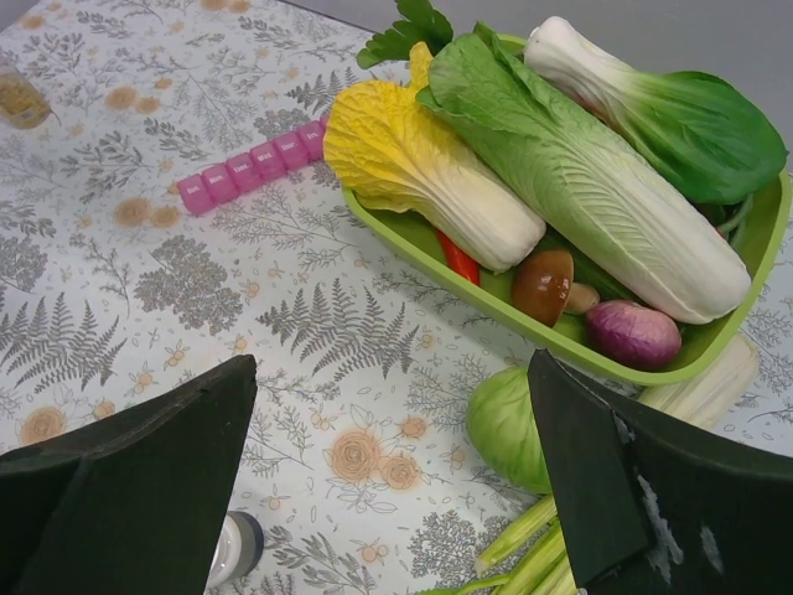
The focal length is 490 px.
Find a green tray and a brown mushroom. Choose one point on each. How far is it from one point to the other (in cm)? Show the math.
Green tray: at (763, 247), depth ≈ 38.1 cm
Brown mushroom: at (547, 291), depth ≈ 39.7 cm
Difference in the image plane ≈ 17.2 cm
Depth difference = 39.7 − 38.1 = 1.6 cm
Distance = √(difference in the image plane² + depth difference²) = √(17.2² + 1.6²) = 17.3 cm
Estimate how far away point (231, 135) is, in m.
0.574
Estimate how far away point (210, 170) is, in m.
0.523
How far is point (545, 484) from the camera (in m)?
0.337
